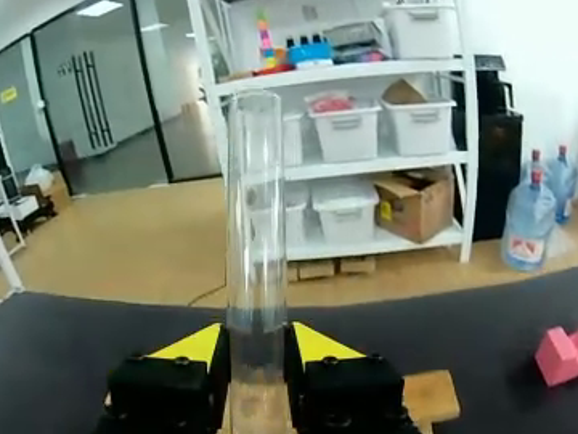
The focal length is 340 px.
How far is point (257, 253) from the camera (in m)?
0.096
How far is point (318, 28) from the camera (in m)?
1.678
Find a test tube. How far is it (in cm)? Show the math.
Pixel: (254, 315)
Edges: (228, 331), (283, 330)
Span in the image = √((283 - 228)² + (331 - 330)²) = 55 px
Actual span ≈ 1.6 cm
Depth = focal length · actual span / span in the image = 340 · 1.6 / 55 = 9.9 cm
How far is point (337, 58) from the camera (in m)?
1.351
